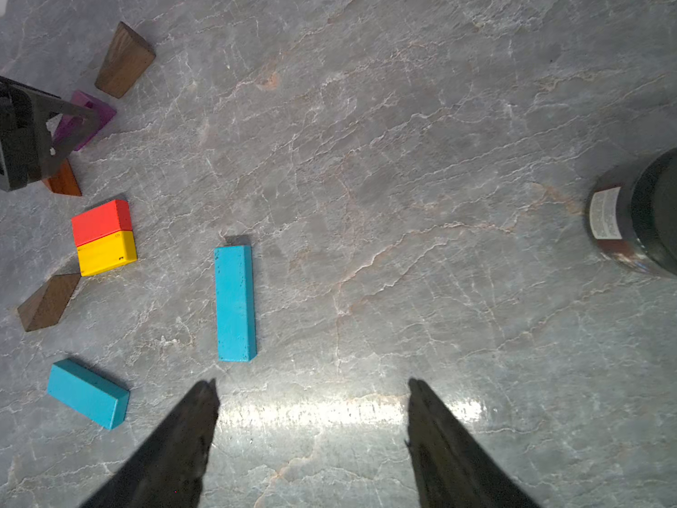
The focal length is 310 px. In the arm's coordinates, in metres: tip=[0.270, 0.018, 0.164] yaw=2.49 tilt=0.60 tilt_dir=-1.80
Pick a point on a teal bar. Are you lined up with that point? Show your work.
Teal bar: at (81, 389)
Going straight down, the gripper lands at: (359, 314)
Error right in the picture ~ -0.268 m
Error up in the picture ~ -0.080 m
Picture right, in the arm's axes = (cos(yaw), sin(yaw)) = (cos(2.49), sin(2.49)) = (-0.795, 0.606)
Picture up, in the arm's axes = (-sin(yaw), cos(yaw)) = (-0.606, -0.795)
Move = error right * picture right + error up * picture up = -0.268 * (-0.795, 0.606) + (-0.080) * (-0.606, -0.795) = (0.262, -0.099) m
Target = tip + move = (0.270, 0.018) + (0.262, -0.099) = (0.532, -0.081) m
Length of the move = sqrt(0.262**2 + (-0.099)**2) = 0.280 m
Lined up (within 0.02 m)? 0.280 >= 0.02, so no
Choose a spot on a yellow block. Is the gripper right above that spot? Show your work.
Yellow block: at (108, 252)
Going straight down, the gripper lands at: (359, 314)
Error right in the picture ~ -0.238 m
Error up in the picture ~ 0.045 m
Picture right, in the arm's axes = (cos(yaw), sin(yaw)) = (cos(2.49), sin(2.49)) = (-0.795, 0.606)
Picture up, in the arm's axes = (-sin(yaw), cos(yaw)) = (-0.606, -0.795)
Move = error right * picture right + error up * picture up = -0.238 * (-0.795, 0.606) + 0.045 * (-0.606, -0.795) = (0.162, -0.180) m
Target = tip + move = (0.270, 0.018) + (0.162, -0.180) = (0.432, -0.162) m
Length of the move = sqrt(0.162**2 + (-0.180)**2) = 0.242 m
Lined up (within 0.02 m)? 0.242 >= 0.02, so no
